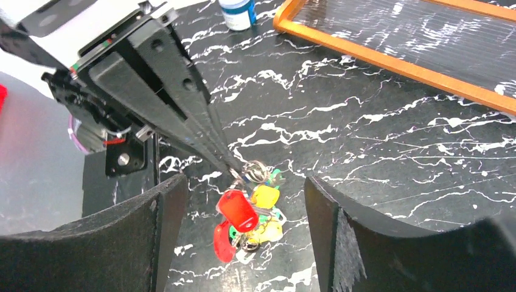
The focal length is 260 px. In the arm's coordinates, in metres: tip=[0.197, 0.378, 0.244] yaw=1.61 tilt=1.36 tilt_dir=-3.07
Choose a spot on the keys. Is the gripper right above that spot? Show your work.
Keys: at (253, 213)
Spot straight below the gripper: (278, 240)
Offset right in the image ≈ -0.006 m
Offset up in the image ≈ -0.003 m
Image right, in the arm's axes = (cos(yaw), sin(yaw)) = (cos(1.61), sin(1.61)) = (-0.039, 0.999)
Image up, in the arm's axes = (-sin(yaw), cos(yaw)) = (-0.999, -0.039)
Move = offset right × image right + offset up × image up = -0.006 × (-0.039, 0.999) + (-0.003) × (-0.999, -0.039) = (0.003, -0.006) m
Goal = tip + move = (0.197, 0.378) + (0.003, -0.006) = (0.200, 0.372) m
Length of the move = √(0.003² + (-0.006)²) = 0.007 m
Lined up (within 0.02 m)? 0.007 < 0.02, so yes
